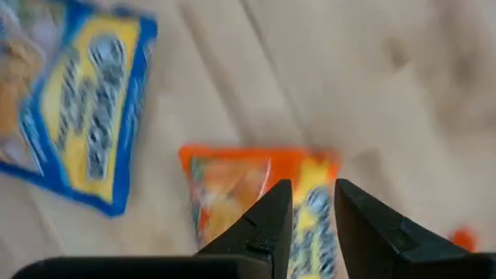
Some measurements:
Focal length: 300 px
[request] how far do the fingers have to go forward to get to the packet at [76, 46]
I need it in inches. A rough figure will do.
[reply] 4 inches from the fingertips.
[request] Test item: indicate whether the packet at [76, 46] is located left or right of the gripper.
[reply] Left.
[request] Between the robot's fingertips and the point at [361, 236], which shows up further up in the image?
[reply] The robot's fingertips are further up in the image.
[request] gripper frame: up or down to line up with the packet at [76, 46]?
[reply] The gripper should go up.
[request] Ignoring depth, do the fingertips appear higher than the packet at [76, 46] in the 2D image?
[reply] No.
